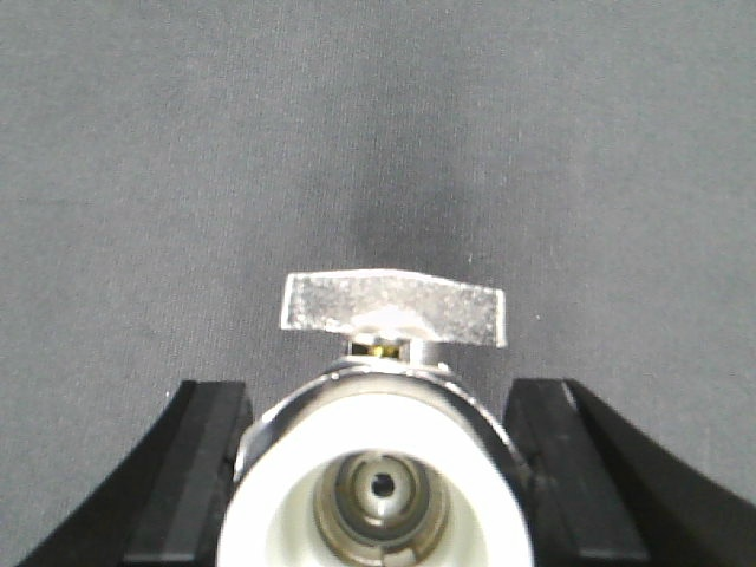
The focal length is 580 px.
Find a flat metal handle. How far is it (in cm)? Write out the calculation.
Position in the image: (392, 310)
Opposite edges: (393, 340), (395, 269)
Size in pixels = sqrt((395 - 393)^2 + (340 - 269)^2) = 71 px
Physical size: about 1.5 cm
Depth = focal length * physical size / size in pixels = 580 * 1.5 / 71 = 12.3 cm
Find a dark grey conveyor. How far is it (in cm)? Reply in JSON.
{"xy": [177, 152], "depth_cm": 33.0}
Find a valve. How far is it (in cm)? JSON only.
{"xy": [378, 471], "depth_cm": 11.8}
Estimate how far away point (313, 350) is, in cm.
31.0
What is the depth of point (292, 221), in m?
0.324
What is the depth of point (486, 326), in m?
0.126
